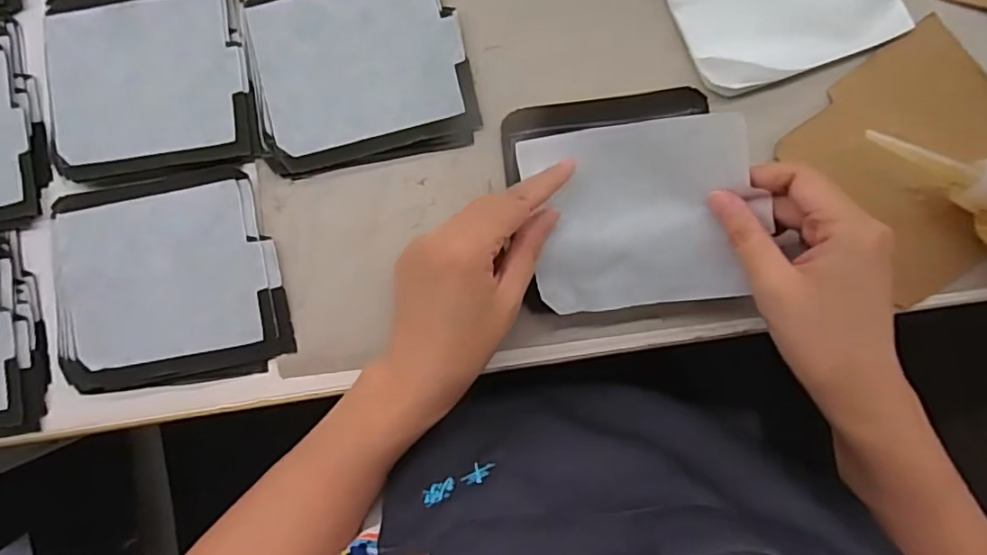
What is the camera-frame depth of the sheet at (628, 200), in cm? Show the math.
Opposite edges: (538, 260), (773, 228)
Actual size parallel to the image plane: about 13.6 cm
Apparent size = sqrt((773 - 538)^2 + (260 - 228)^2) = 237 px
Focal length: about 590 px
Distance = focal length * actual size / apparent size = 590 * 13.6 / 237 = 33.9 cm
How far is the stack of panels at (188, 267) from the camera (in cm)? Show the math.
Opposite edges: (55, 306), (279, 264)
Actual size parallel to the image plane: about 15.1 cm
Apparent size = sqrt((279 - 55)^2 + (306 - 264)^2) = 228 px
Distance = focal length * actual size / apparent size = 590 * 15.1 / 228 = 39.1 cm
